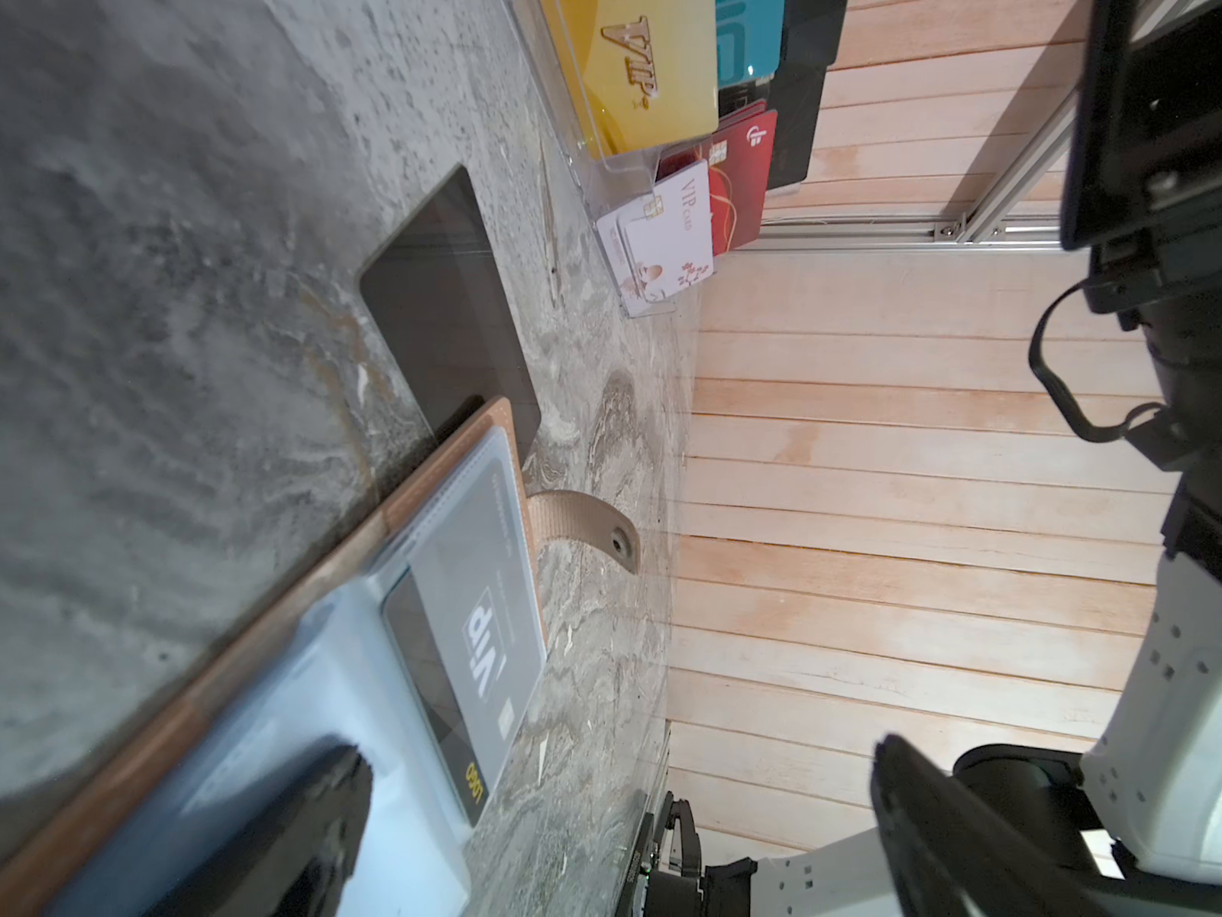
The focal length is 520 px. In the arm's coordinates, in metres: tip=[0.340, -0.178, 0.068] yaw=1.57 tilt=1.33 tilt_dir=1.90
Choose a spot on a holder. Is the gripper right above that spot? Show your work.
Holder: pixel (334, 673)
Spot straight below the gripper: (383, 730)
Gap right in the image ≈ -0.011 m
Gap up in the image ≈ 0.017 m
Image right, in the arm's axes = (cos(yaw), sin(yaw)) = (cos(1.57), sin(1.57)) = (0.001, 1.000)
Image up, in the arm's axes = (-sin(yaw), cos(yaw)) = (-1.000, 0.001)
Move = gap right · image right + gap up · image up = -0.011 · (0.001, 1.000) + 0.017 · (-1.000, 0.001) = (-0.017, -0.011) m
New position = tip + move = (0.340, -0.178) + (-0.017, -0.011) = (0.323, -0.189) m
Distance to move = √((-0.017)² + (-0.011)²) = 0.02025 m
Lined up (within 0.02 m)? 0.02025 ≥ 0.02, so no
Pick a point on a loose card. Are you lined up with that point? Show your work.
Loose card: pixel (444, 318)
Spot straight below the gripper: (383, 730)
Gap right in the image ≈ 0.037 m
Gap up in the image ≈ 0.081 m
Image right, in the arm's axes = (cos(yaw), sin(yaw)) = (cos(1.57), sin(1.57)) = (0.001, 1.000)
Image up, in the arm's axes = (-sin(yaw), cos(yaw)) = (-1.000, 0.001)
Move = gap right · image right + gap up · image up = 0.037 · (0.001, 1.000) + 0.081 · (-1.000, 0.001) = (-0.081, 0.037) m
New position = tip + move = (0.340, -0.178) + (-0.081, 0.037) = (0.259, -0.141) m
Distance to move = √((-0.081)² + 0.037²) = 0.089 m
Lined up (within 0.02 m)? 0.089 ≥ 0.02, so no
